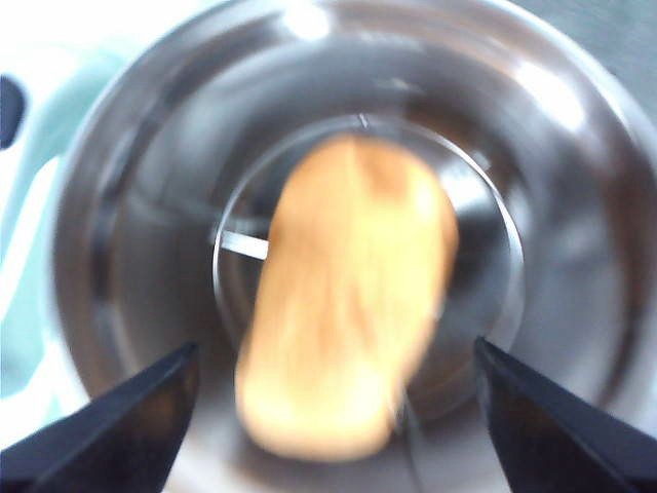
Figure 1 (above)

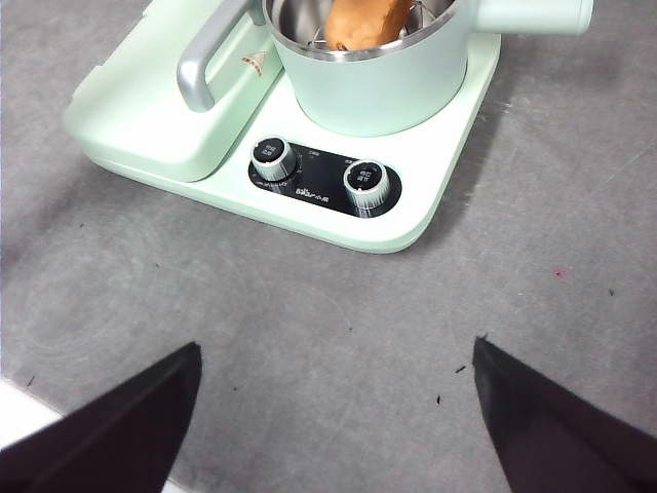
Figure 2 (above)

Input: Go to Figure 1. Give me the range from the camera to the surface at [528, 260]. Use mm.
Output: 180
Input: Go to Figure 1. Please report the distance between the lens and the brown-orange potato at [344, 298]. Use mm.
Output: 129
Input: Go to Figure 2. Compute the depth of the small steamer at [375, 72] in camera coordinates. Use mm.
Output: 324
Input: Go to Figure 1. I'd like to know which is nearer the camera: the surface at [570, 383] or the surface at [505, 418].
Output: surface at [505, 418]
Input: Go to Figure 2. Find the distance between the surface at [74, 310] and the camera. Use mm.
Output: 431
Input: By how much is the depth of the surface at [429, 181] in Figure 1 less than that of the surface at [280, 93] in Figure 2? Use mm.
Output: 290
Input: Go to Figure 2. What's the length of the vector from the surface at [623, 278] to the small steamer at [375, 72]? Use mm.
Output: 235
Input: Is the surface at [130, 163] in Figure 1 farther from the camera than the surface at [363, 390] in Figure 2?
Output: Nope.
